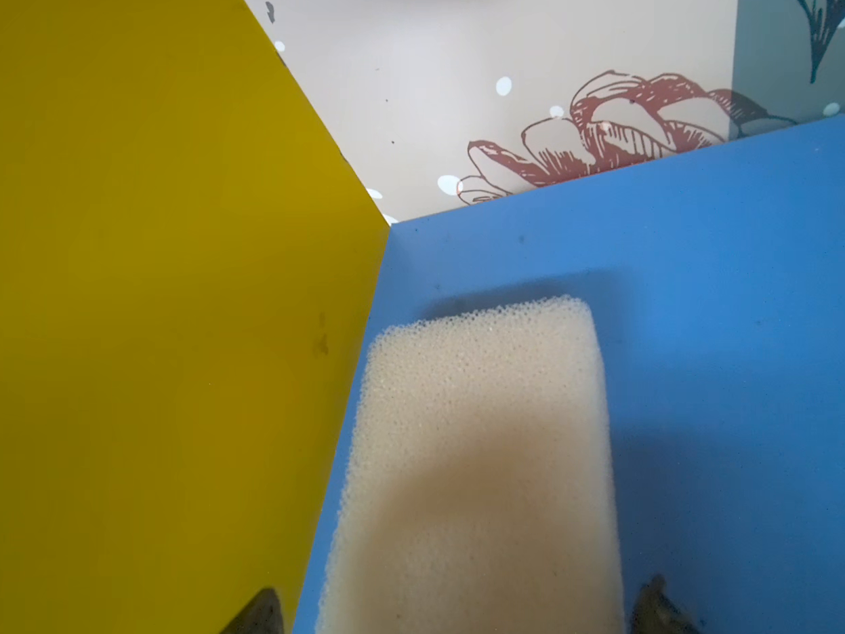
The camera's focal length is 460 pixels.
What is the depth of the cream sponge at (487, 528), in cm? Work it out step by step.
Physical size: about 7.0 cm
Edge pixels: (337, 528), (616, 528)
Size in pixels = 616 - 337 = 279 px
Distance = focal length * physical size / size in pixels = 460 * 7.0 / 279 = 11.5 cm
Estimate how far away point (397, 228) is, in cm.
21.8
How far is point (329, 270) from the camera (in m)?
0.174
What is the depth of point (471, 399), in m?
0.125
